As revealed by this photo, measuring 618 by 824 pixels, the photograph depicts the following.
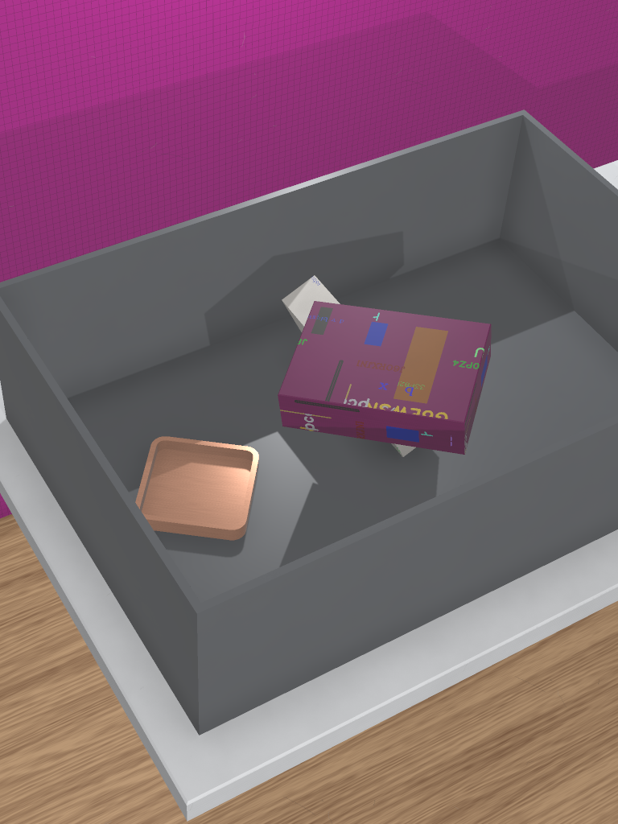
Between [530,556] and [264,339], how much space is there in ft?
1.25

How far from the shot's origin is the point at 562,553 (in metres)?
1.26

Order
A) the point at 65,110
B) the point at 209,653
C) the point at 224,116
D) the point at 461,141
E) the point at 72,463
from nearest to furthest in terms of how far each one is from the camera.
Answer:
the point at 209,653, the point at 72,463, the point at 461,141, the point at 65,110, the point at 224,116

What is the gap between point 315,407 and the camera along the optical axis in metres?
1.21

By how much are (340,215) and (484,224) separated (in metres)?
0.21

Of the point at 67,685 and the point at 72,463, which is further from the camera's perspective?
the point at 67,685

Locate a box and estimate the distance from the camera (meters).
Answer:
(386,376), 1.209 meters

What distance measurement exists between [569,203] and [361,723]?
59.7 cm

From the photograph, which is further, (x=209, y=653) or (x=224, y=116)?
(x=224, y=116)

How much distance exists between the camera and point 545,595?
4.052 ft

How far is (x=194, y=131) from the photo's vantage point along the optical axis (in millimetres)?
1740

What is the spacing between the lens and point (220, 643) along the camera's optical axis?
104.4 centimetres

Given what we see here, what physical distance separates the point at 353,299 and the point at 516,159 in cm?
23.1

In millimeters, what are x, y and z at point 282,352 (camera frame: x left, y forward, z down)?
(27, 1428, -62)

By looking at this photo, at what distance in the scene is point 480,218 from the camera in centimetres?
152.9

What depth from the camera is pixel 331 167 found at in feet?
6.28

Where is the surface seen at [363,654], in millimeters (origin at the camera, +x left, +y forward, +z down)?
(-46, 1182, 207)

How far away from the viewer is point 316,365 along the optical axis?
48.25 inches
